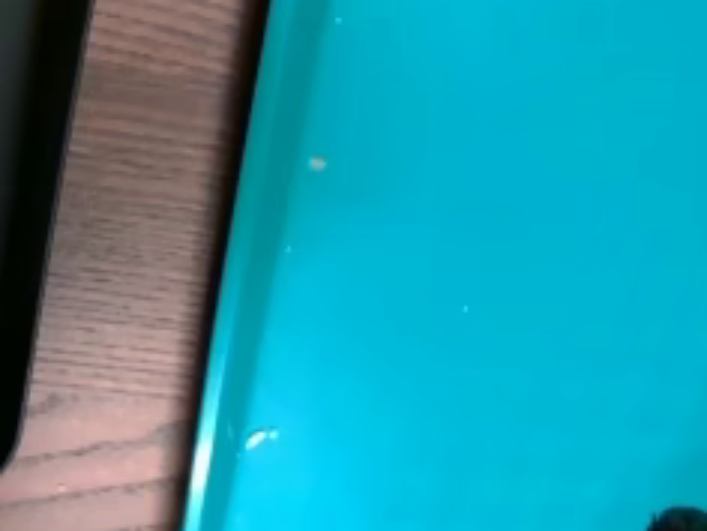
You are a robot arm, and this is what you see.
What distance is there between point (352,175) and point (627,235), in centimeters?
7.9 cm
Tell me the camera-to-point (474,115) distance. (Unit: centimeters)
24.7 cm
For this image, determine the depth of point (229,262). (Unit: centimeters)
23.5 cm
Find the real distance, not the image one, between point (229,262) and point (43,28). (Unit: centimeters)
7.0 cm
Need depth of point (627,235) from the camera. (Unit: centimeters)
27.4 cm
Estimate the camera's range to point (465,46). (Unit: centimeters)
23.9 cm
